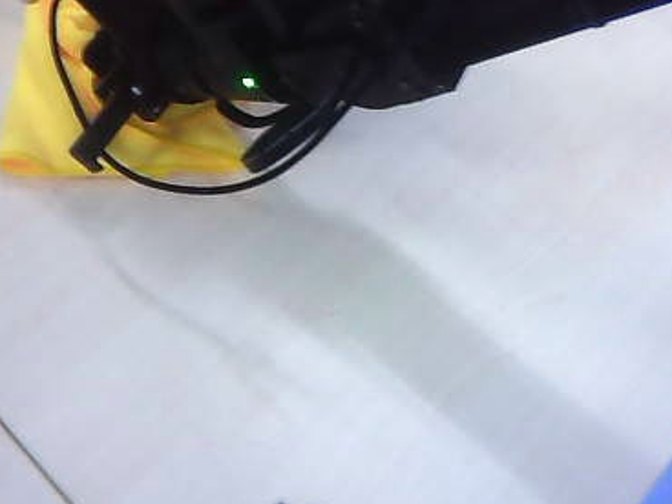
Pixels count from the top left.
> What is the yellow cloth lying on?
a white surface
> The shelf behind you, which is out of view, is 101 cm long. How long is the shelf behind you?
The shelf behind me is 101 cm long.
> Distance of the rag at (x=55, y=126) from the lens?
507 mm
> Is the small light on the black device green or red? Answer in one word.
Green
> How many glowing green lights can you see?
one
